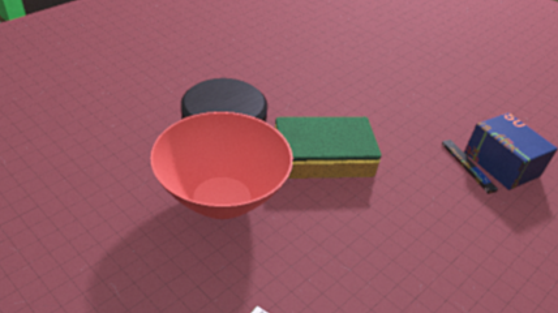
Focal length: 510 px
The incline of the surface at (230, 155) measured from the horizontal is 53°.
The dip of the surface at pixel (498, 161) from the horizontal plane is 90°.
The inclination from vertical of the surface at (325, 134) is 90°.
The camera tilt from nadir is 49°.
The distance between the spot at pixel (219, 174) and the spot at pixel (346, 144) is 11.9cm.
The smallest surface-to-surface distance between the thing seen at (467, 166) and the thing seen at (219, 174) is 18.9cm.
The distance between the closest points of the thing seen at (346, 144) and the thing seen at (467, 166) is 8.1cm.
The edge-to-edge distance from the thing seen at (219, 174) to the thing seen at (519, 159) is 19.7cm.
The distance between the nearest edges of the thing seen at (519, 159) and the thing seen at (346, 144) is 9.9cm.
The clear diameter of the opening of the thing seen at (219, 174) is 11.0cm.
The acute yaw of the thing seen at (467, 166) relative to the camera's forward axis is 27°.
